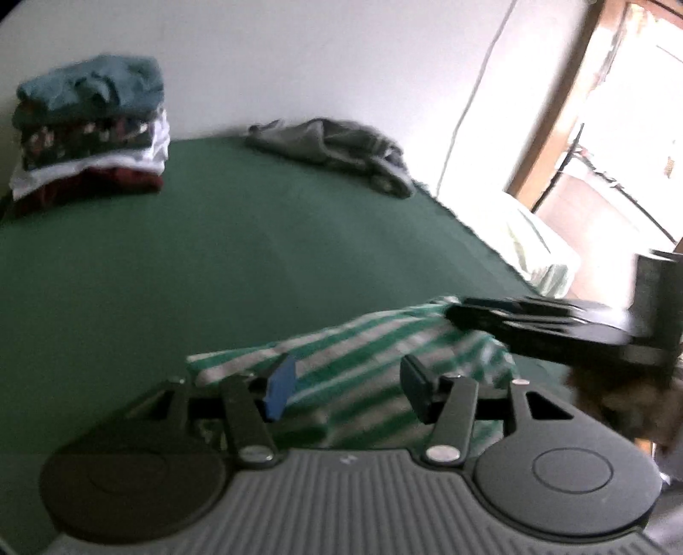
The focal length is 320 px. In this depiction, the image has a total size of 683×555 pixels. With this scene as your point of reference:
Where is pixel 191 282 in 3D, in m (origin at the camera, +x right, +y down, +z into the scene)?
(-0.163, -0.004, 0.299)

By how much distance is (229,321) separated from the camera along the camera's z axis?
0.281 metres

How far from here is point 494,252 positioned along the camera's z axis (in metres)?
0.538

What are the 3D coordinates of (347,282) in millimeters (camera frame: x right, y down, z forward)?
(-4, -5, 368)

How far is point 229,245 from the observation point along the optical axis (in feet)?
1.169

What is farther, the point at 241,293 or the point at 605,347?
the point at 241,293

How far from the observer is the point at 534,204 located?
153.4 centimetres

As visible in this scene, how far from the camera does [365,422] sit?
0.572 ft

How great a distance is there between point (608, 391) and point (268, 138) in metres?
0.653

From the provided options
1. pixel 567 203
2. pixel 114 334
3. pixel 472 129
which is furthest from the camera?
pixel 567 203

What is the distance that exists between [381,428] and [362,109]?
2.546ft

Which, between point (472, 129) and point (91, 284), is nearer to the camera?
point (91, 284)

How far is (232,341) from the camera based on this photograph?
267 mm

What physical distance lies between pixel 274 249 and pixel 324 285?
3.14 inches

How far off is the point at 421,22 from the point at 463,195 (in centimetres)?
64.7

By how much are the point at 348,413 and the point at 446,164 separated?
1.036 m

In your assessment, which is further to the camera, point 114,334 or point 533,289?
point 533,289

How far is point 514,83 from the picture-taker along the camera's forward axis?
911mm

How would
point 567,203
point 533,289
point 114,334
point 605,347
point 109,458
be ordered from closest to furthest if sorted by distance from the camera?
1. point 109,458
2. point 605,347
3. point 114,334
4. point 533,289
5. point 567,203

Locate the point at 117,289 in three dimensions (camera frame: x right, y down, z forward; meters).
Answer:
(-0.236, 0.002, 0.261)

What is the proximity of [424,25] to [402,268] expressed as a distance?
694 millimetres

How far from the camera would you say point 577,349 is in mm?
159

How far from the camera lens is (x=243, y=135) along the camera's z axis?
0.619m
